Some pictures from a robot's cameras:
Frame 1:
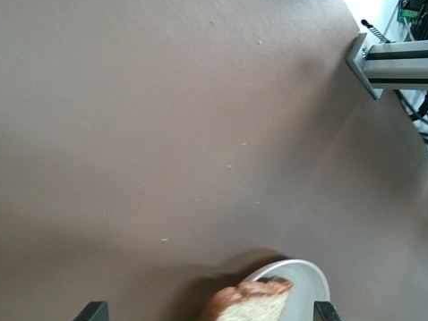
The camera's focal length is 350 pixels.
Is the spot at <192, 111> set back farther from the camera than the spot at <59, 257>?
yes
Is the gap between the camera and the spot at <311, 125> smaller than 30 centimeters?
no
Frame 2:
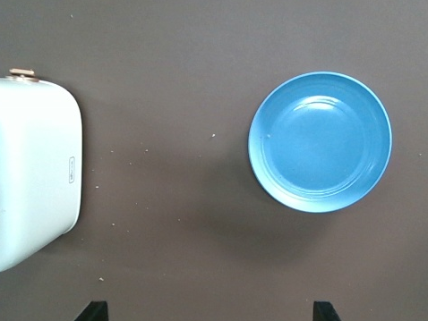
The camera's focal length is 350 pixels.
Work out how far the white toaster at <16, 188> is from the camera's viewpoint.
approximately 39.1 centimeters
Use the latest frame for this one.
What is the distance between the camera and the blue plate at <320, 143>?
approximately 49.6 centimeters
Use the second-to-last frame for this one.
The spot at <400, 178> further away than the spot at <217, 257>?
yes
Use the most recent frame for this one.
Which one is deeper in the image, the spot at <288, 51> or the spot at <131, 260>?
the spot at <131, 260>
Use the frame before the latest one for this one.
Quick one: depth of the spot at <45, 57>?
approximately 22.0 centimeters
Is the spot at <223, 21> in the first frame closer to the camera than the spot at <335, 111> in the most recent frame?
yes
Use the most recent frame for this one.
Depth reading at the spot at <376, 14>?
approximately 46.4 centimeters
